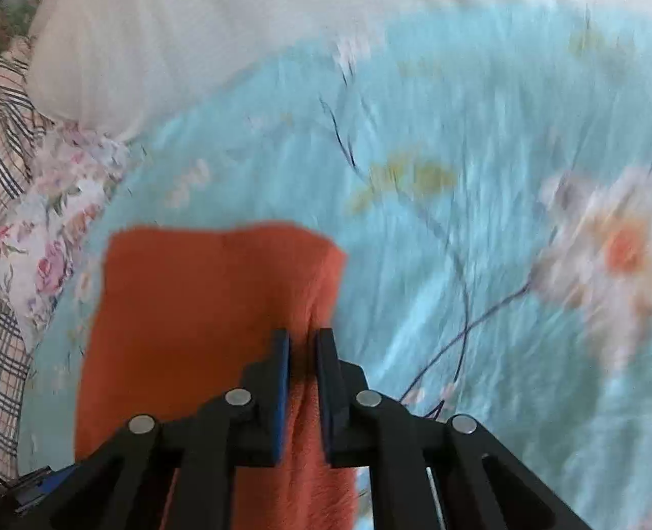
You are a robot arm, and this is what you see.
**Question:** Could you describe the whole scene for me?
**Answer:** A folded orange cloth lies on a light blue, flower-printed fabric, with the black jaws of a gripper in front of it. White fabric runs along the top, and pink-flowered and checked fabrics show at the left edge. The printed fabric has dark stems, yellowish leaves and a large pale flower with an orange centre on the right.

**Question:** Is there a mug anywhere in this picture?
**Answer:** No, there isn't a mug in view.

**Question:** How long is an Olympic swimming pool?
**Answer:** 50 metres

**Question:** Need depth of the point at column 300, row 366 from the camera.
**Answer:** roughly 128 mm

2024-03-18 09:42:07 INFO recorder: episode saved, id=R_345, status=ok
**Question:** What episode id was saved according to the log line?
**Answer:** R_345

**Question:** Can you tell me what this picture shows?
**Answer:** A black two-fingered gripper reaches toward a folded orange cloth lying on light blue fabric with a floral print.

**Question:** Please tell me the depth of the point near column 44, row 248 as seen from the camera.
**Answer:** roughly 391 mm

